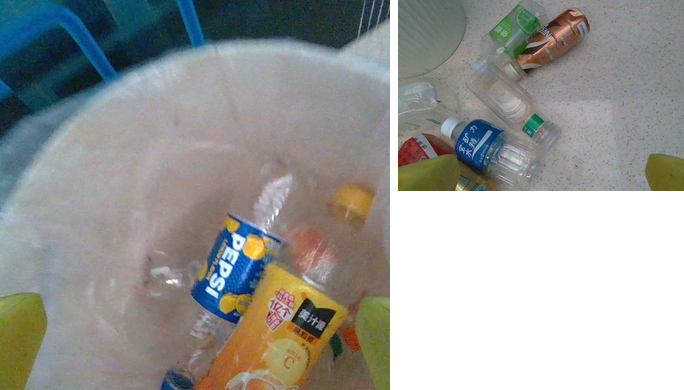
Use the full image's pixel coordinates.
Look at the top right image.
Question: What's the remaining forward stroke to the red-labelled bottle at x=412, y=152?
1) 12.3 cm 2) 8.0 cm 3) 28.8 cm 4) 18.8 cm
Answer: 1) 12.3 cm

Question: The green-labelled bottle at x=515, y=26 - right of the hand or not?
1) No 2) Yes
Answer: 1) No

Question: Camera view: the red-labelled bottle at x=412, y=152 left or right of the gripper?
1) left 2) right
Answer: 1) left

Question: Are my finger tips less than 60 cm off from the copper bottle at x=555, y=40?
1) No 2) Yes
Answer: 2) Yes

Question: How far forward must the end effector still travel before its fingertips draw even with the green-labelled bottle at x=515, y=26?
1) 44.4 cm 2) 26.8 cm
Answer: 2) 26.8 cm

